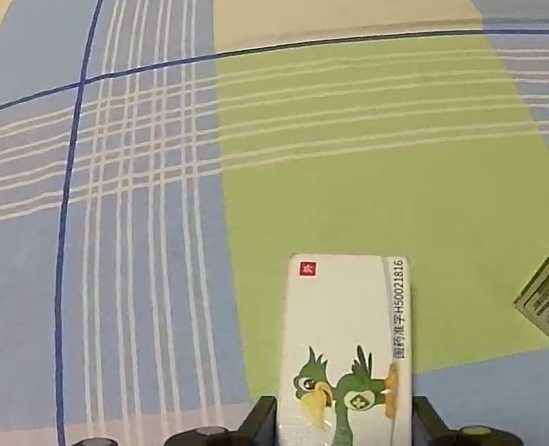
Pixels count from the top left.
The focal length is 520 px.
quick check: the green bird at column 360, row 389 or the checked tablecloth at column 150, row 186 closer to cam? The green bird
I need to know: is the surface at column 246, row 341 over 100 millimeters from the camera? Yes
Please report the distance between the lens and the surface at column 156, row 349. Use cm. 18.8 centimeters
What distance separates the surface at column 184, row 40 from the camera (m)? 0.272 meters
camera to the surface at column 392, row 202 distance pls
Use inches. 8.3 inches
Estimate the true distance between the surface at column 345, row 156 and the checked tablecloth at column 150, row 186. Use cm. 8.6 centimeters
